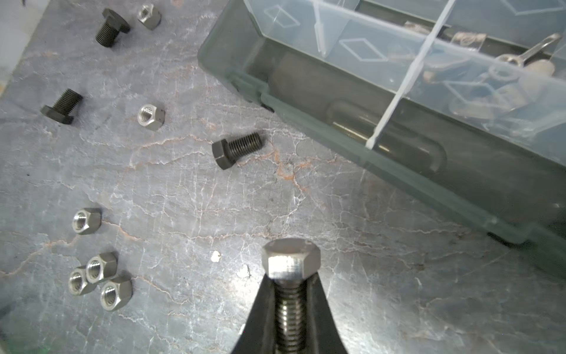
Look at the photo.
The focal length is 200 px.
Answer this for the image: the spot at pixel (212, 82) closer to the camera than the silver screw at pixel (291, 263)? Yes or no?
No

which is nearer, the spot at pixel (256, 191) or the spot at pixel (415, 308)
Tell me briefly.
The spot at pixel (415, 308), by the look of it.

Need depth of the spot at pixel (267, 66) from the camera. Tell me briefly.
Roughly 19.6cm from the viewpoint.

